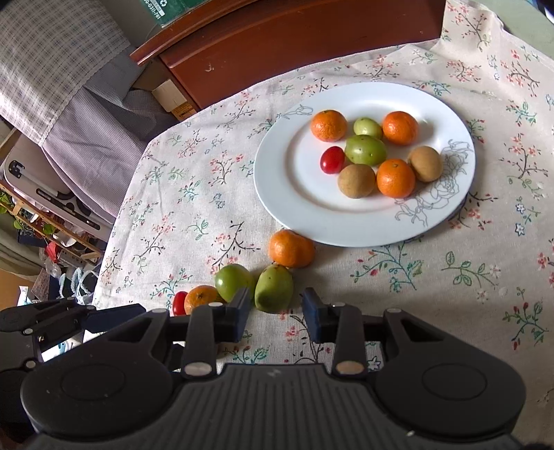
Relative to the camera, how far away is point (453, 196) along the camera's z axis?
0.15 meters

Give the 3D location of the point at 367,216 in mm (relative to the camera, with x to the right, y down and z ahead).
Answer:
(68, -12, 177)

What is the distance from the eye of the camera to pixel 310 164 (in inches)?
9.06

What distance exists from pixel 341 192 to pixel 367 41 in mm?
254

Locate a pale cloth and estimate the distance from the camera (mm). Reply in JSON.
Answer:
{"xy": [194, 194], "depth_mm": 299}

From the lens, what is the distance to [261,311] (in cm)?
17.3

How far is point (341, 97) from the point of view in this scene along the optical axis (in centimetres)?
25.4

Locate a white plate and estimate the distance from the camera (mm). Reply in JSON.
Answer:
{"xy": [294, 194], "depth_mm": 215}

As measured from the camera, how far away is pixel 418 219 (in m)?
0.15

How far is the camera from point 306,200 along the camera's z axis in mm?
208

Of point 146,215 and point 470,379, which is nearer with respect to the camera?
point 470,379

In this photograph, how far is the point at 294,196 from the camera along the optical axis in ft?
0.70

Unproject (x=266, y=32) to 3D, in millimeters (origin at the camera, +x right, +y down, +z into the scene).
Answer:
(-9, -271, 273)

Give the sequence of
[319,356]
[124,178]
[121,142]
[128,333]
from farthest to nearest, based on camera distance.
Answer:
[124,178], [121,142], [319,356], [128,333]

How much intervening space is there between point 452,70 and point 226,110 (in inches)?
13.00

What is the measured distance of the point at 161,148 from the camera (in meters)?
0.40

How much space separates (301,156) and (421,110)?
133mm

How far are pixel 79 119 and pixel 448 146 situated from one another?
0.68 metres

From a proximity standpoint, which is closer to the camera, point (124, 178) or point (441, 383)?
point (441, 383)
